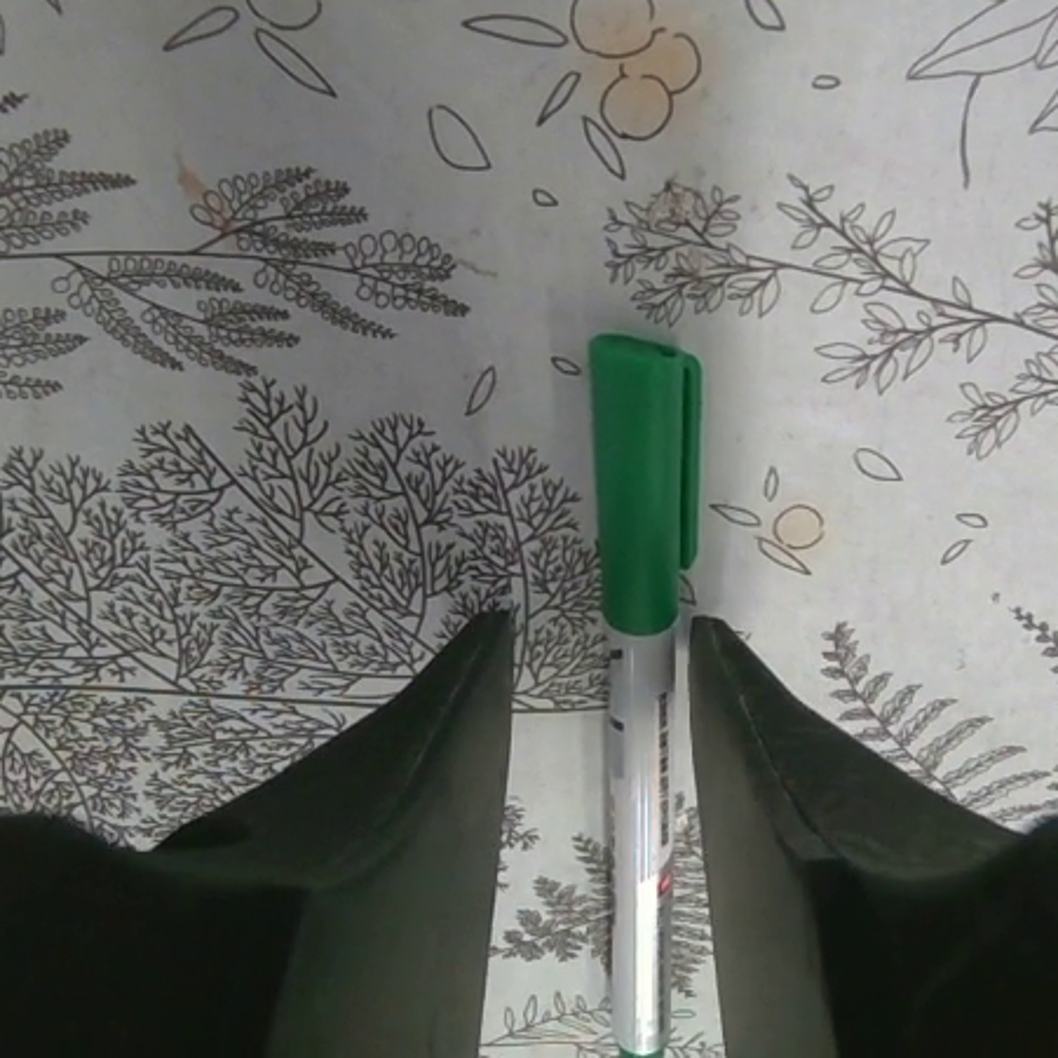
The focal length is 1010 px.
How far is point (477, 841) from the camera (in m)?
0.106
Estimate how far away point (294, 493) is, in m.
0.138
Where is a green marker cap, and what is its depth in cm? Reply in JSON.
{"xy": [646, 376], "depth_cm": 12.6}
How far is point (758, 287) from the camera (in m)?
0.129
